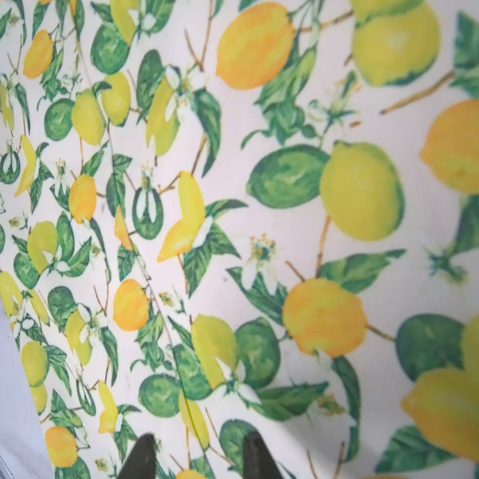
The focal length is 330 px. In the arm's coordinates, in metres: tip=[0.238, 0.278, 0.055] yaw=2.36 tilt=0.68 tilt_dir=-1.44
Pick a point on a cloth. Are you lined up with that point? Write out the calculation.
Cloth: at (325, 188)
Spot straight below the gripper: (245, 397)
Gap right in the image ≈ 0.028 m
Gap up in the image ≈ 0.070 m
Image right, in the arm's axes = (cos(yaw), sin(yaw)) = (cos(2.36), sin(2.36)) = (-0.710, 0.704)
Image up, in the arm's axes = (-sin(yaw), cos(yaw)) = (-0.704, -0.710)
Move = gap right * image right + gap up * image up = 0.028 * (-0.710, 0.704) + 0.070 * (-0.704, -0.710) = (-0.069, -0.030) m
Target = tip + move = (0.238, 0.278) + (-0.069, -0.030) = (0.169, 0.248) m
Distance to move = sqrt((-0.069)^2 + (-0.030)^2) = 0.075 m
Lined up (within 0.02 m)? 0.075 >= 0.02, so no
